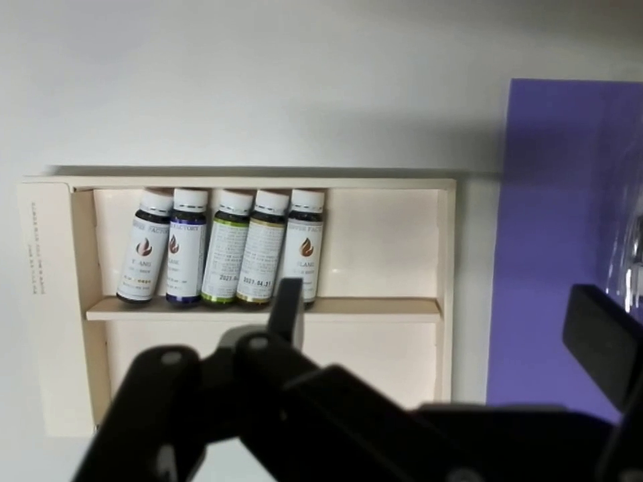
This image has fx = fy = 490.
What's the depth of the light wood tray at column 383, row 183 in this frame? Answer in centimetres. Format: JSON

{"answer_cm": 32.6}

Could you estimate how far the pale table at column 216, row 88 is from the camera? Answer in centimetres. Format: JSON

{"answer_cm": 33.8}

Say whether the spot at pixel column 593, row 373 is located less than 6cm from the camera that shot this. Format: JSON

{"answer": false}

How far off is the spot at pixel column 619, row 123 from the pale table at column 216, row 88? Answer in centimetres. Format: JSON

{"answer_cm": 27.4}

Estimate the camera's range to the spot at pixel column 492, row 379. Answer in centimetres. Format: JSON

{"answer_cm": 35.8}

Where along the depth axis is the spot at pixel column 619, row 123, counting from the camera? Answer in centimetres. Format: JSON

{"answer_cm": 32.2}

How much distance separates the camera from the spot at pixel column 241, row 304? Answer in centimetres. Format: JSON

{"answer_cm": 35.4}

Depth of the spot at pixel column 536, row 101 from the viewer? Answer in centimetres. Format: JSON

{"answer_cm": 32.4}

